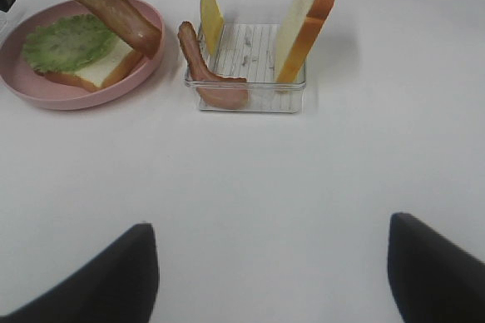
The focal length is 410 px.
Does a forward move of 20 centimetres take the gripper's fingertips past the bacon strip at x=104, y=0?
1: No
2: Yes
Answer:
1
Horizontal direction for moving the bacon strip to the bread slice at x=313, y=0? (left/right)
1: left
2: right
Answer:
2
